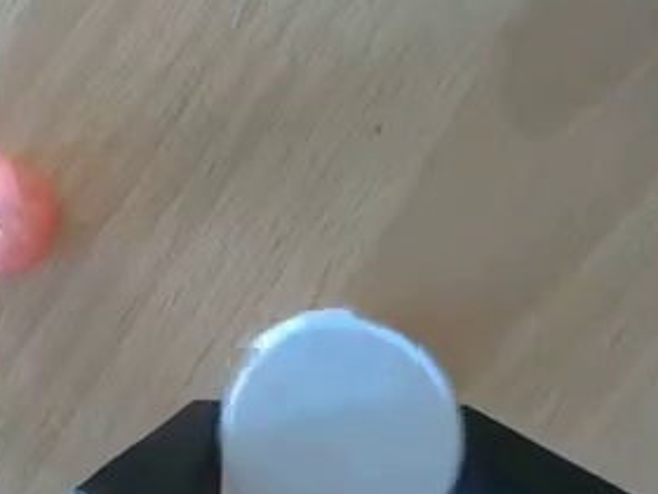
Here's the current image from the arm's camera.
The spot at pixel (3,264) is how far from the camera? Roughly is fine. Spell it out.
One hundred forty millimetres.
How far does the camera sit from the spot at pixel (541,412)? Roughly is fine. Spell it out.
One hundred forty millimetres.
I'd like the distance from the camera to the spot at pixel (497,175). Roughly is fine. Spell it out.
One hundred forty-five millimetres.
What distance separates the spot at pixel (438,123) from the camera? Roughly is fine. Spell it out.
One hundred forty-seven millimetres.
